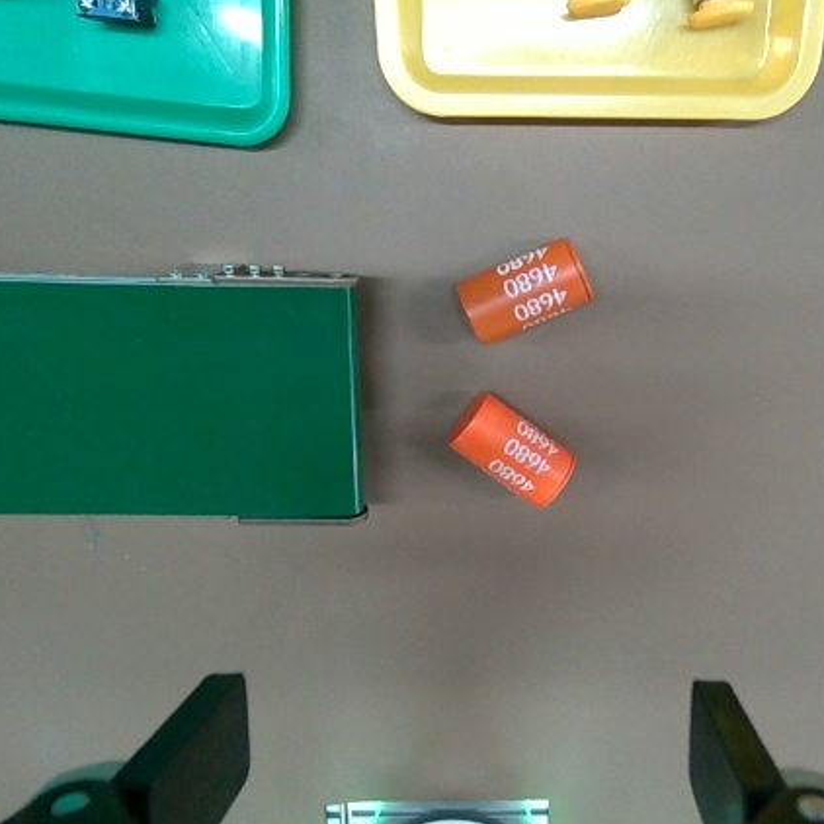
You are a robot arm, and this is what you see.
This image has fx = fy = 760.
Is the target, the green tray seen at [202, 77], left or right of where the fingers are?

left

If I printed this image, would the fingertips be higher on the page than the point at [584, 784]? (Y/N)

Y

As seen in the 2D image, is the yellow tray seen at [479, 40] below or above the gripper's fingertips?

above

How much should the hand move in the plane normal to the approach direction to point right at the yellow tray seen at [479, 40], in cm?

left by 1.5 cm and up by 25.9 cm

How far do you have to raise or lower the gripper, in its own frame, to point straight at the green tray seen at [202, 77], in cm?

up by 23.7 cm

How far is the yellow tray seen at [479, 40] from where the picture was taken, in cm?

46.3 cm

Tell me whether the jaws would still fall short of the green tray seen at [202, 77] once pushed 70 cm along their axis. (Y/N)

N

